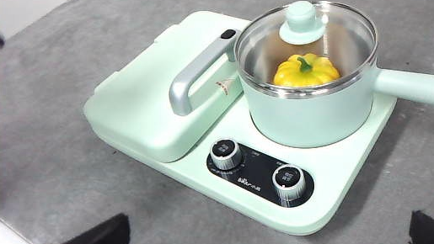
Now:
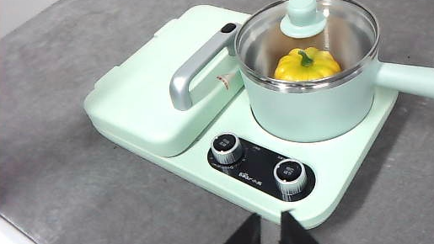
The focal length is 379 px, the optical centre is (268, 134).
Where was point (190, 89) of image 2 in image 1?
[190, 95]
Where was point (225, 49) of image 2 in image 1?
[224, 55]
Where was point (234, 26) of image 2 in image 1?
[234, 32]
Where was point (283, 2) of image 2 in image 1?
[282, 8]
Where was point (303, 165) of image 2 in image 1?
[302, 171]
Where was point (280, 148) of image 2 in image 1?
[279, 154]
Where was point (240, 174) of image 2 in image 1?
[239, 180]
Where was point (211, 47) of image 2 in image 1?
[211, 53]
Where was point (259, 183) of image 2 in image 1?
[258, 189]
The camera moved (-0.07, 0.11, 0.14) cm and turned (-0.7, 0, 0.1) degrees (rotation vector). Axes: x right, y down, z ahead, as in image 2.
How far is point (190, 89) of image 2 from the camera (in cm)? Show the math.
In image 1: (190, 95)
Lens distortion: small
Without the rotation = (190, 95) rotated by (0.7, 0, -0.1) degrees = (190, 90)
Disparity in y = 90 - 89 = 1 px, too small to triangulate
Depth by eye: about 45.1 cm
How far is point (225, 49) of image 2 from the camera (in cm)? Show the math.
In image 1: (224, 55)
Lens distortion: small
Without the rotation = (224, 55) rotated by (0.7, 0, -0.1) degrees = (224, 50)
Disparity in x = 224 - 225 = -1 px, too small to triangulate
Depth by eye: about 48.7 cm
